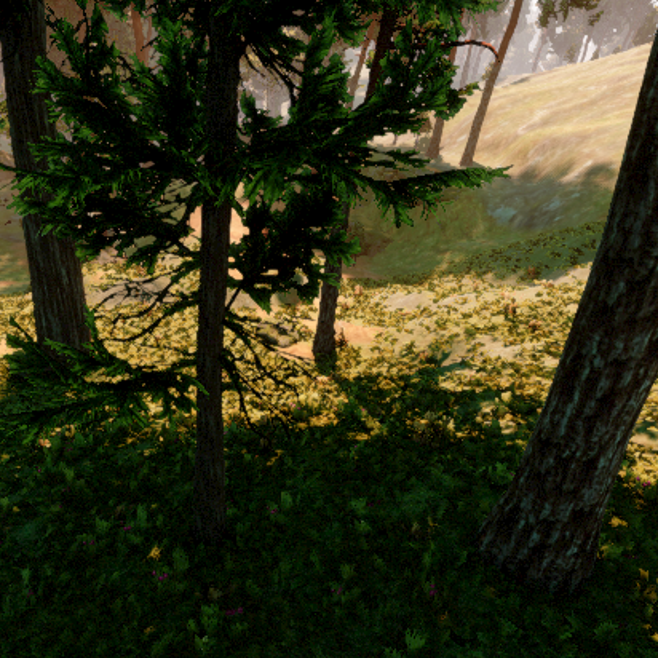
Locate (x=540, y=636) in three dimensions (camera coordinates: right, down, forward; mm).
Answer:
(2287, 3381, 5925)

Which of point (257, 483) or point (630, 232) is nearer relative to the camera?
point (630, 232)

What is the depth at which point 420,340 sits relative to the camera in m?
18.7

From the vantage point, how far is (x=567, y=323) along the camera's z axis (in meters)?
17.0

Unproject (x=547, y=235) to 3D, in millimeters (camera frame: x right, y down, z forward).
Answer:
(13352, -5854, 33400)

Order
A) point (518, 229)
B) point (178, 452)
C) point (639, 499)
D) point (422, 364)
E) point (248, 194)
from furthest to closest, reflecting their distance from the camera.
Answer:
point (518, 229) > point (422, 364) > point (178, 452) > point (639, 499) > point (248, 194)

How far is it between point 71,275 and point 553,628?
17153 millimetres

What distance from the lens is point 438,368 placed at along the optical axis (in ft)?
53.6

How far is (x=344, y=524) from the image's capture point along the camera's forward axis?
7.75 metres

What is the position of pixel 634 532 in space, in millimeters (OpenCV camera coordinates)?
(4168, 2808, 7564)

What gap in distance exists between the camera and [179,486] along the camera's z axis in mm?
9178

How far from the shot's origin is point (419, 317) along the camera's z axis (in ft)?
70.9

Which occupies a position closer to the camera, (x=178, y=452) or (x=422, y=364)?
(x=178, y=452)

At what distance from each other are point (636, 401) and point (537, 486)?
4.80 ft

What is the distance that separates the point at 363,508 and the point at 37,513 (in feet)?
18.5

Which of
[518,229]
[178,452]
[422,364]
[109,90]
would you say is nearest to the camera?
[109,90]

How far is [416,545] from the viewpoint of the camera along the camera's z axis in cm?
717

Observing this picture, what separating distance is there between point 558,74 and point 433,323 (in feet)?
232

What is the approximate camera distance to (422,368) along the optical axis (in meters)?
16.4

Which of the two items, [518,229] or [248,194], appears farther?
[518,229]

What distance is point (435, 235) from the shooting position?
43005 mm

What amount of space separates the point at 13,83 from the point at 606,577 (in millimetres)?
18454

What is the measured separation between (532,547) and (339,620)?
2483 mm
